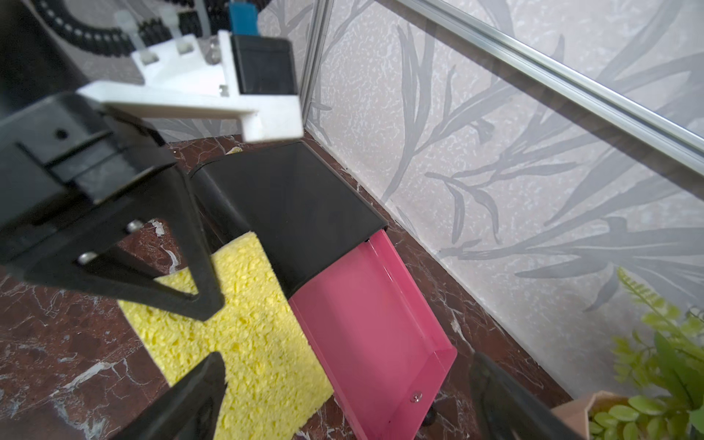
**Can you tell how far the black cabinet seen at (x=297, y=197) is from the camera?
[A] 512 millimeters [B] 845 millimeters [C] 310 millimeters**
[C] 310 millimeters

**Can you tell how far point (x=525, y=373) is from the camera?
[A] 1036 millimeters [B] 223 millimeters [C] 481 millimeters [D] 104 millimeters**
[C] 481 millimeters

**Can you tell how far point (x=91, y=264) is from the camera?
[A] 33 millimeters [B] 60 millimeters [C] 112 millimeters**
[C] 112 millimeters

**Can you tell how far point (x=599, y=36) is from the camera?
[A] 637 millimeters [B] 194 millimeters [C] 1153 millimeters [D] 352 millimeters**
[D] 352 millimeters

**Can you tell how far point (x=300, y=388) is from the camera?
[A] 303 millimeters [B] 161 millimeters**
[B] 161 millimeters

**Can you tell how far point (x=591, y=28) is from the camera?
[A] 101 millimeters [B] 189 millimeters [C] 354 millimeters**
[C] 354 millimeters

